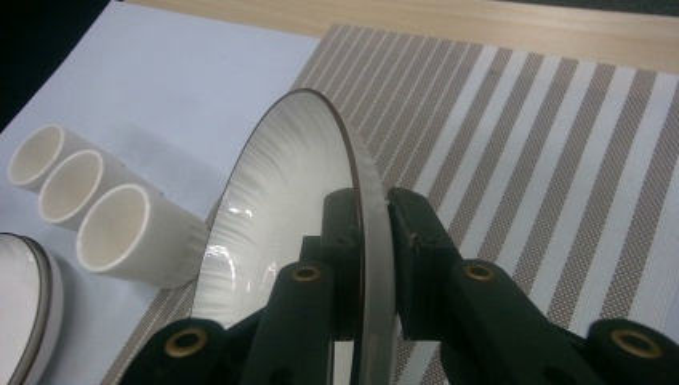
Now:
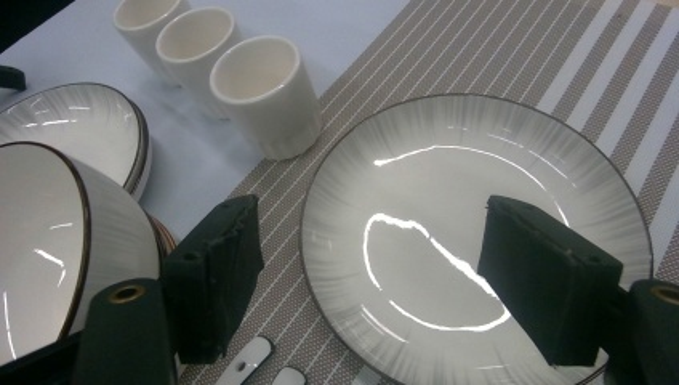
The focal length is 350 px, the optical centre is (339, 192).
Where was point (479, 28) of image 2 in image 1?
[357, 104]
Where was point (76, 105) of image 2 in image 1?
out of view
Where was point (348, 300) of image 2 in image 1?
out of view
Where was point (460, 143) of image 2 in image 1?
hidden
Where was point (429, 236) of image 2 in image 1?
hidden
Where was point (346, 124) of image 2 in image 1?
hidden
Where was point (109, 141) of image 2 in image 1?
[31, 284]
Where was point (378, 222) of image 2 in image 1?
hidden
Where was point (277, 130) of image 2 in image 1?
[151, 276]
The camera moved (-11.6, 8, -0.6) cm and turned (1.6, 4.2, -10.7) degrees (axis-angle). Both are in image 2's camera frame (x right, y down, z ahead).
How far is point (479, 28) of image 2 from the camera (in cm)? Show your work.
In image 1: (357, 104)
Lens distortion: small
Corrected for the turn = (357, 104) rotated by (-1.6, -4.2, 10.7) degrees = (346, 117)
Shift in x = 346 - 479 = -133 px
Pixels from centre = 346 - 339 = 7 px
Depth = (focal length * move right - pixels from centre * move ahead) / shift = (350 * (-11.6) - 7 * (-0.6)) / (-133) = (-4060 - (-4.2)) / (-133) = -4055.8 / (-133) = 30.5 cm
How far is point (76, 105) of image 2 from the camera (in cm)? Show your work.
In image 1: out of view, so can't triangulate
Estimated depth ~ 30.8 cm
